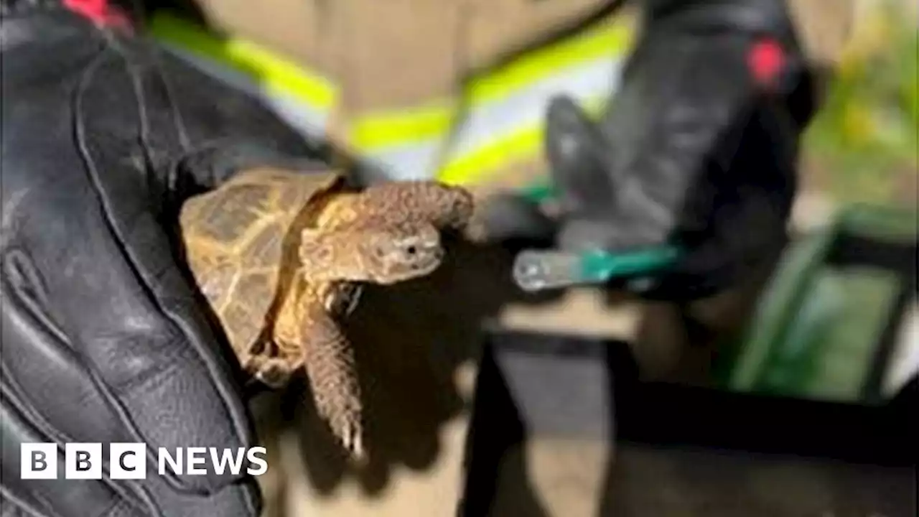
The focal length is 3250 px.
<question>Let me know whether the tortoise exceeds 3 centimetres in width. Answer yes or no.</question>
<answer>yes</answer>
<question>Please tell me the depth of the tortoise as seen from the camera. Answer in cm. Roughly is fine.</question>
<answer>roughly 95 centimetres</answer>
